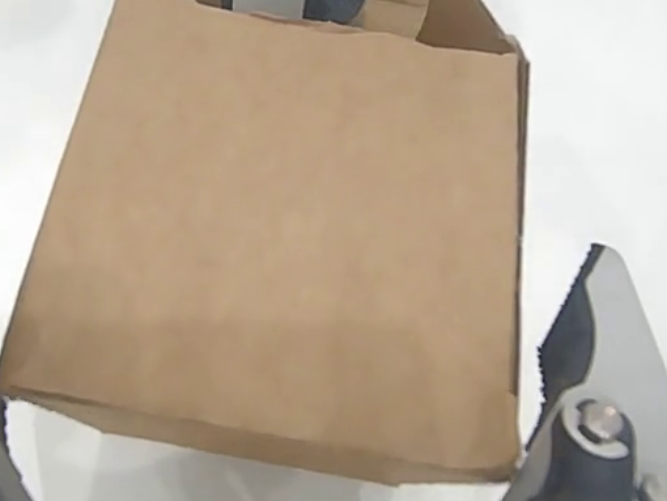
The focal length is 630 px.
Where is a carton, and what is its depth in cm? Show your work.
Pixel: (277, 224)
Edge pixels: (66, 148), (522, 236)
Apparent size = √((522 - 66)² + (236 - 148)²) = 464 px
Actual size ≈ 8.5 cm
Distance = focal length × actual size / apparent size = 630 × 8.5 / 464 = 11.5 cm
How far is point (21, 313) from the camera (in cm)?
10.2
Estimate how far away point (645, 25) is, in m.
0.23
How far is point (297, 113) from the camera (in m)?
0.12
